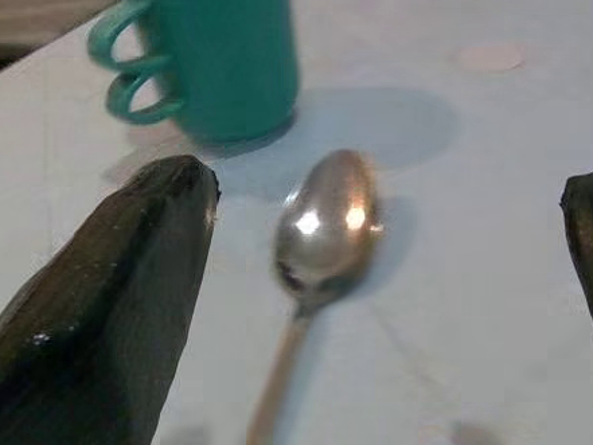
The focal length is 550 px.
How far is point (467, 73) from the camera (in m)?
0.333
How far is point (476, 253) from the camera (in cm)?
20.9
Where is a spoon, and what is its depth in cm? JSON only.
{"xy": [327, 231], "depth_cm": 20.4}
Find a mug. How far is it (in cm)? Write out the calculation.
Location: (205, 3)
Opposite edges: (89, 51), (292, 31)
Size in pixels = √((292 − 89)² + (51 − 31)²) = 204 px
Physical size ≈ 9.2 cm
Depth = focal length × physical size / size in pixels = 550 × 9.2 / 204 = 24.8 cm
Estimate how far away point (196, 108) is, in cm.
26.2
